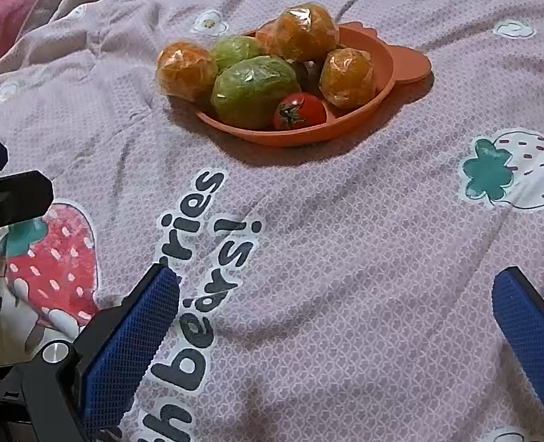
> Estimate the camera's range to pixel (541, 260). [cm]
14.1 cm
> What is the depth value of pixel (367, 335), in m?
0.151 m
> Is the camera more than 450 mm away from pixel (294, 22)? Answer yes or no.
no
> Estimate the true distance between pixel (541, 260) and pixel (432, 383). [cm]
7.2 cm
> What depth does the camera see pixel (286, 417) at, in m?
0.143 m
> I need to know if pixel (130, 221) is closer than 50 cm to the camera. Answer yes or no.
yes
